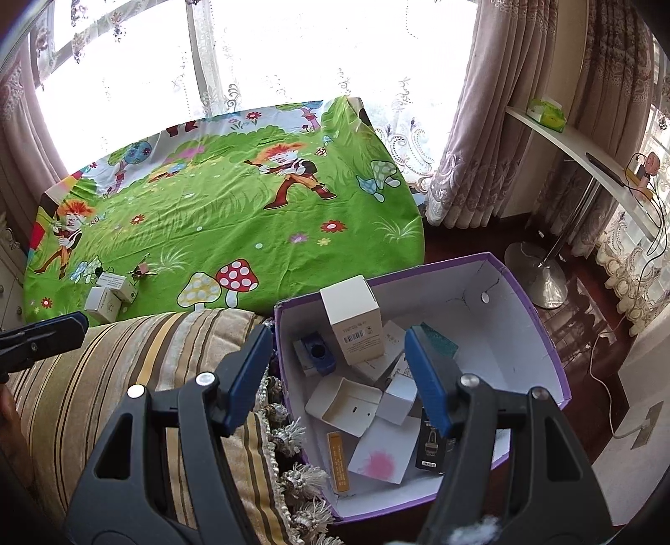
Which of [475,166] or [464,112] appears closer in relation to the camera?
[464,112]

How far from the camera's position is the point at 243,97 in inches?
24.75

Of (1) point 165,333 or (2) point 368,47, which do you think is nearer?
(1) point 165,333

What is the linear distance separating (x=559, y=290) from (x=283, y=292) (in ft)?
4.50

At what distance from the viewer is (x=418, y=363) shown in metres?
0.09

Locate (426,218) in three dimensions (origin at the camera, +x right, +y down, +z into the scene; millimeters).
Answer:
(409, -198, 1147)

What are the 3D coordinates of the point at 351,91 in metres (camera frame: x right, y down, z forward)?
(0.040, -0.548, 0.708)

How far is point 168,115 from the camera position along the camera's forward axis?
2.014ft

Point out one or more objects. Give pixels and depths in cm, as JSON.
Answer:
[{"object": "barcode", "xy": [354, 335], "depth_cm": 26.2}, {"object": "flat white carton", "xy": [345, 403], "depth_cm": 27.7}, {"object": "black packet", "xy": [429, 453], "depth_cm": 22.2}, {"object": "purple storage box", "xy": [540, 336], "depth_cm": 24.1}]

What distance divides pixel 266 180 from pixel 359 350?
34.1cm

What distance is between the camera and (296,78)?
63.1cm

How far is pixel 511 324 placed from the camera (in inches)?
11.62

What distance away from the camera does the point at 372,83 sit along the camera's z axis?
0.70 meters

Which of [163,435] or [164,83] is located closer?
[163,435]

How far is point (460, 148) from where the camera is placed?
2.678 feet

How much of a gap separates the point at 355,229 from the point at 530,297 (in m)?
1.08

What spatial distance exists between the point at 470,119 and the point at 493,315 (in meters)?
0.72

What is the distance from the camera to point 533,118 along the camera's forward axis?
59.3 cm
